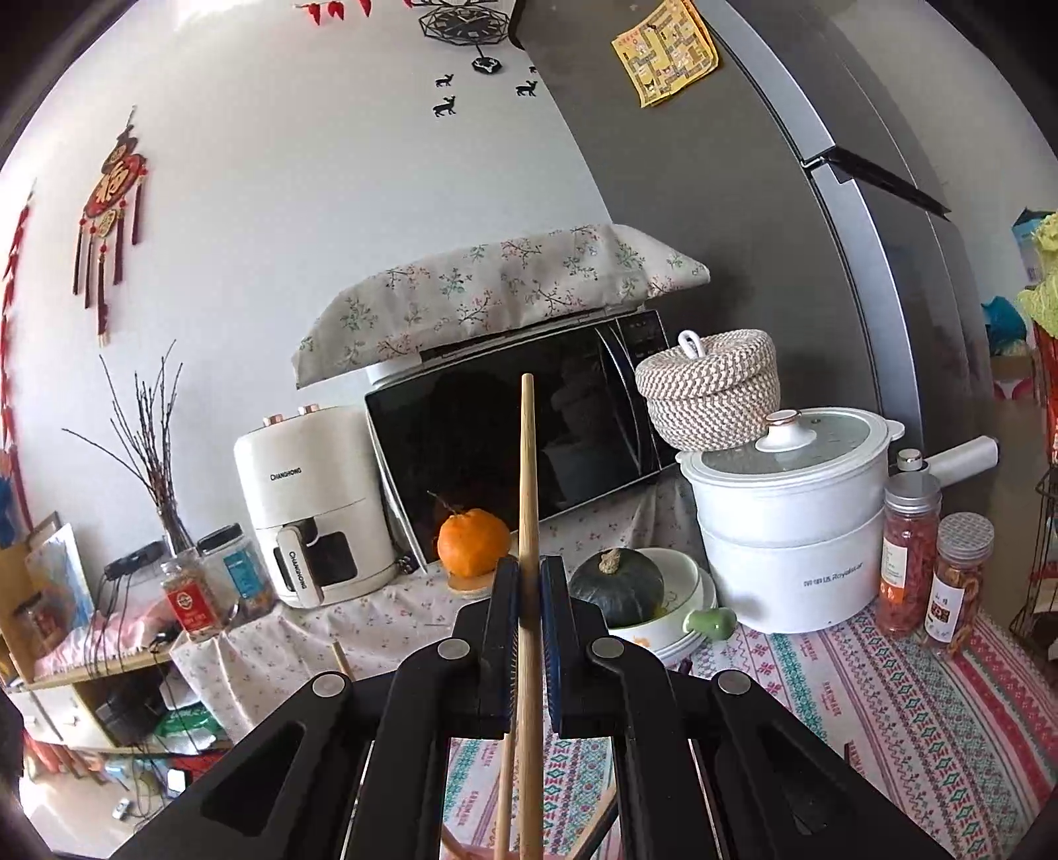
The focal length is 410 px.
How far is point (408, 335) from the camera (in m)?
0.449
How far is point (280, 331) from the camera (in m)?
0.709
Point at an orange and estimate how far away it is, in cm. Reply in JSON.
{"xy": [473, 543], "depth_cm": 40.8}
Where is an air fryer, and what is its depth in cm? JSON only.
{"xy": [311, 510], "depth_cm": 51.9}
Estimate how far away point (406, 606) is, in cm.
55.6
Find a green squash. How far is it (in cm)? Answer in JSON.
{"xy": [619, 586], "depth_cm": 37.1}
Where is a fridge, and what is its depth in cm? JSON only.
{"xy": [827, 232], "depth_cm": 37.4}
